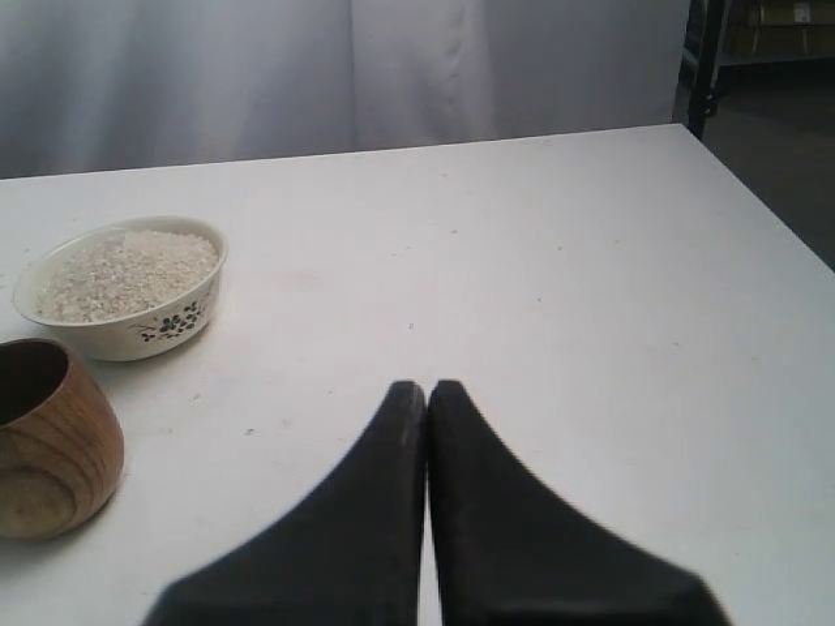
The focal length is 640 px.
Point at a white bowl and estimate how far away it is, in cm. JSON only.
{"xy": [140, 335], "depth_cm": 37.6}
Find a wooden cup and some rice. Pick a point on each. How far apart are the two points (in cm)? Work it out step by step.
Wooden cup: at (61, 442), depth ≈ 28.5 cm
Rice: at (128, 273), depth ≈ 41.8 cm
Difference in the image plane ≈ 8.3 cm
Depth difference = 41.8 - 28.5 = 13.3 cm
Total distance = √(difference in the image plane² + depth difference²) = √(8.3² + 13.3²) = 15.7 cm
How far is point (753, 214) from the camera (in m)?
0.52
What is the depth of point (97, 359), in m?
0.40
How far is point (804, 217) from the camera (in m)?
1.81
